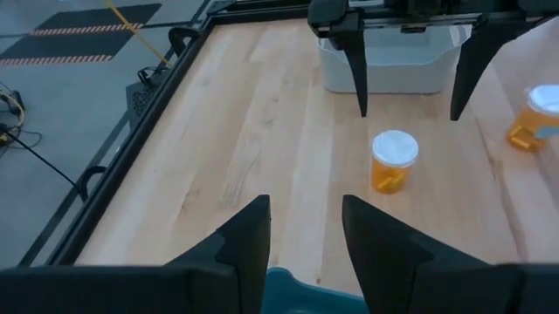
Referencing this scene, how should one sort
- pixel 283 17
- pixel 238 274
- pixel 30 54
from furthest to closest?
pixel 30 54 → pixel 283 17 → pixel 238 274

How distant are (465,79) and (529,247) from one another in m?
0.183

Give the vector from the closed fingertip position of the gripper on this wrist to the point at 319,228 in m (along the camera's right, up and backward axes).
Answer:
(0.032, -0.059, -0.210)

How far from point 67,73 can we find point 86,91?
1.431 ft

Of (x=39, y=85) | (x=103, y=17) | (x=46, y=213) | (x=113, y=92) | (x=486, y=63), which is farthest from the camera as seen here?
(x=103, y=17)

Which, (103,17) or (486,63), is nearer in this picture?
(486,63)

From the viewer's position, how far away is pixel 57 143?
1886 millimetres

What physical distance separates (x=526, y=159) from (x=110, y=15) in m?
3.859

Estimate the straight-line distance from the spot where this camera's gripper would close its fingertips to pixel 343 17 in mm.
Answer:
185

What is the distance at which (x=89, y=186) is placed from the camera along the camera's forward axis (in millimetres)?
1284

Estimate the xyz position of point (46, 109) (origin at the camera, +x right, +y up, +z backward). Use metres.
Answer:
(-1.817, 0.388, -2.163)

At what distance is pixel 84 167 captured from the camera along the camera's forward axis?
1693 mm

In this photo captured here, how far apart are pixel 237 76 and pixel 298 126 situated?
0.183m

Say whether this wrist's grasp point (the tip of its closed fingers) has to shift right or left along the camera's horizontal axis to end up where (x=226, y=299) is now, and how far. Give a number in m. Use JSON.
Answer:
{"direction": "left", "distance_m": 0.020}

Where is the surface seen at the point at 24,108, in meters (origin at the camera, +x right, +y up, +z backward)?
(-2.032, 0.403, -2.207)

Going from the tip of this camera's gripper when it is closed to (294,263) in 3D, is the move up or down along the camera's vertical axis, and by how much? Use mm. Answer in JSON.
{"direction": "down", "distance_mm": 92}

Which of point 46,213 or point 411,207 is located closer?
point 411,207

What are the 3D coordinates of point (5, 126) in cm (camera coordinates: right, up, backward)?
(-206.3, 25.1, -209.4)

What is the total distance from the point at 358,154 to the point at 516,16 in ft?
0.687

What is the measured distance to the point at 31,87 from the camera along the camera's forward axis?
2395 millimetres

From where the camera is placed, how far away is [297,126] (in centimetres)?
42.3

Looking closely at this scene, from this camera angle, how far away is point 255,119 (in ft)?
1.462

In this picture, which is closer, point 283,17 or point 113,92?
point 283,17

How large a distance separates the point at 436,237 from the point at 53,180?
2.066 meters

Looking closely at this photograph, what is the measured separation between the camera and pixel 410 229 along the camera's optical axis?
75mm

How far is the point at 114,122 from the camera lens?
1909 mm

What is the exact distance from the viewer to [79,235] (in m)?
0.351
